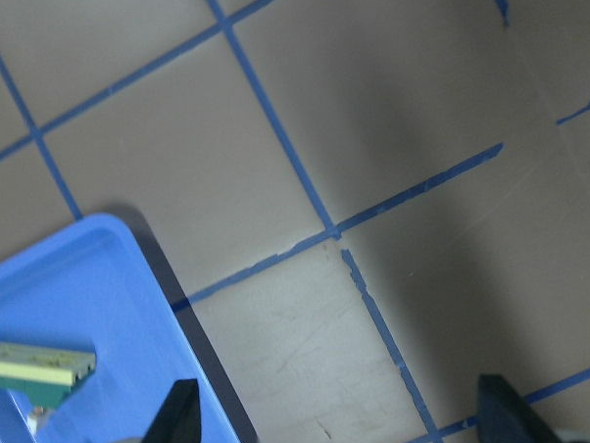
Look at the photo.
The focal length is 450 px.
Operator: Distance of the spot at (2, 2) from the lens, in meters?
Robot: approx. 0.487 meters
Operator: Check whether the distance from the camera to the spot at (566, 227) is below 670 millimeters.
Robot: yep
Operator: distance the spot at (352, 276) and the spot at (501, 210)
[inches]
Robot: approx. 6.3 inches
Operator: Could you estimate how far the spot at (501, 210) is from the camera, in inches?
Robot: approx. 17.3 inches
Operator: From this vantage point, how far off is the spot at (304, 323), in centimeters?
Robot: approx. 47.4 centimeters
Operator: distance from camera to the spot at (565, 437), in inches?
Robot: approx. 17.7 inches
